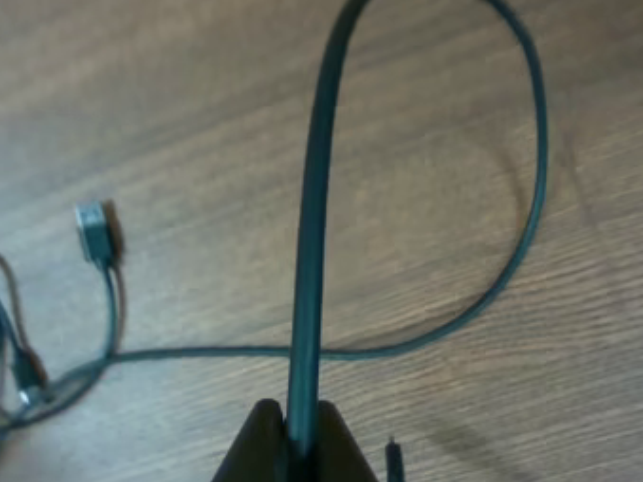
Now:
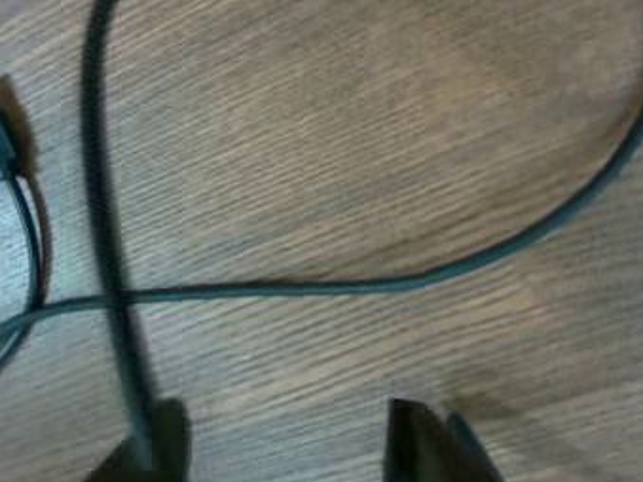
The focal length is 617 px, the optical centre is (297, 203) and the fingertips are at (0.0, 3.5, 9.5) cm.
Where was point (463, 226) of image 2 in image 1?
[408, 322]
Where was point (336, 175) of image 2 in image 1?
[328, 284]
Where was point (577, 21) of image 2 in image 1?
[481, 199]
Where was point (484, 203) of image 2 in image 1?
[423, 308]
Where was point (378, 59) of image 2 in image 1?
[360, 212]
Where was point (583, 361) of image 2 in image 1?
[484, 420]
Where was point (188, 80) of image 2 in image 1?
[235, 215]
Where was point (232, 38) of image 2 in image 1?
[267, 192]
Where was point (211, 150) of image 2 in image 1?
[245, 262]
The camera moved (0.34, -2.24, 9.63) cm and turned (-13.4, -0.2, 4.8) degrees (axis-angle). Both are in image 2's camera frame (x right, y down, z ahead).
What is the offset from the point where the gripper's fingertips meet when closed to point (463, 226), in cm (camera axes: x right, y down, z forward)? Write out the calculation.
In image 1: (408, 322)
Lens distortion: small
With the camera's turn undone = (408, 322) rotated by (13.4, 0.2, -4.8) degrees = (412, 167)
Shift in y = 167 − 226 = -59 px
Pixels from centre = 167 − 203 = -36 px
Depth = (focal length × move down − pixels from centre × move ahead) ÷ shift = (617 × (-2.24) − (-36) × 9.63) ÷ (-59) = (-1382.08 − (-346.68)) ÷ (-59) = -1035.4 ÷ (-59) = 17.5 cm
Right of the camera = (x − centre x) × depth ÷ focal length = (463 − 297) × 17.5 ÷ 617 = 4.7 cm
Down from the camera = (y − centre y) × depth ÷ focal length = (226 − 203) × 17.5 ÷ 617 = 0.7 cm
From the fingertips = (right, down, depth) − fingertips = (4.7, 0.7, 17.5) − (0.0, 3.5, 9.5) = (4.7, -2.8, 8.0) cm
Would the fingertips close on that exact spot? no
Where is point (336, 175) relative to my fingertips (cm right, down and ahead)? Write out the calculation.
In image 1: (328, 284)
Lens distortion: small
With the camera's turn undone = (328, 284) rotated by (13.4, 0.2, -4.8) degrees = (331, 136)
Shift in y = 136 − 175 = -39 px
Pixels from centre = 136 − 203 = -67 px
Depth = (focal length × move down − pixels from centre × move ahead) ÷ shift = (617 × (-2.24) − (-67) × 9.63) ÷ (-39) = (-1382.08 − (-645.21)) ÷ (-39) = -736.87 ÷ (-39) = 18.9 cm
Right of the camera = (x − centre x) × depth ÷ focal length = (336 − 297) × 18.9 ÷ 617 = 1.2 cm
Down from the camera = (y − centre y) × depth ÷ focal length = (175 − 203) × 18.9 ÷ 617 = -0.9 cm
From the fingertips = (right, down, depth) − fingertips = (1.2, -0.9, 18.9) − (0.0, 3.5, 9.5) = (1.2, -4.4, 9.4) cm
Would the fingertips close on that exact spot? no
